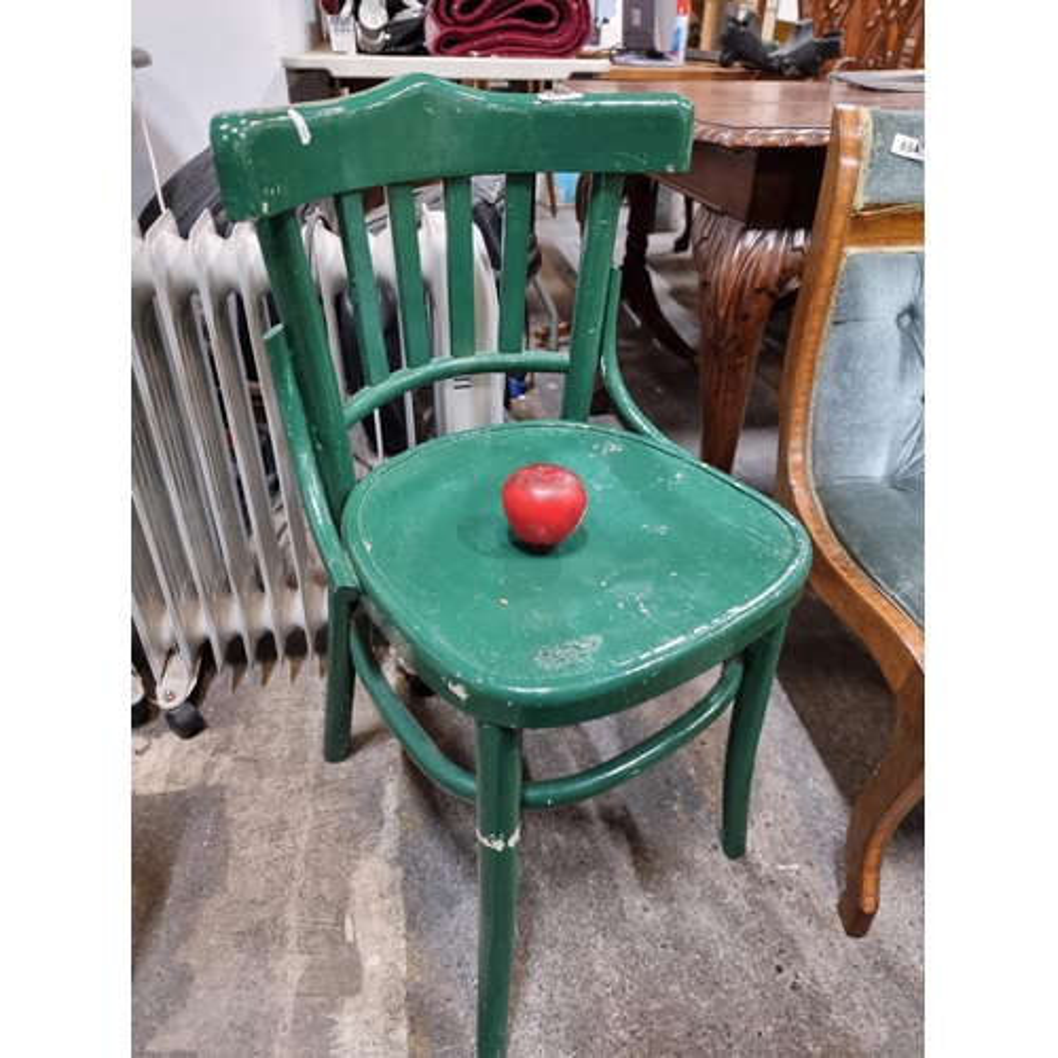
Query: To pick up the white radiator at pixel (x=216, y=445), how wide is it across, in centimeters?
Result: That'd be about 46.5 centimeters.
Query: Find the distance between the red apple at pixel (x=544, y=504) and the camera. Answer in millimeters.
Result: It's roughly 789 millimeters from the lens.
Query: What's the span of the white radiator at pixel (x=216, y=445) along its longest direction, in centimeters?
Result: That's around 66.3 centimeters.
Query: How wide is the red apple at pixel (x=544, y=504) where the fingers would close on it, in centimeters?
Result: About 7.4 centimeters.
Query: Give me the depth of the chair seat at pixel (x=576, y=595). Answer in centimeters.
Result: Estimated at 78.2 centimeters.
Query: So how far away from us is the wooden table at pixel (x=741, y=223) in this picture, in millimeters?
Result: That's 1145 millimeters.
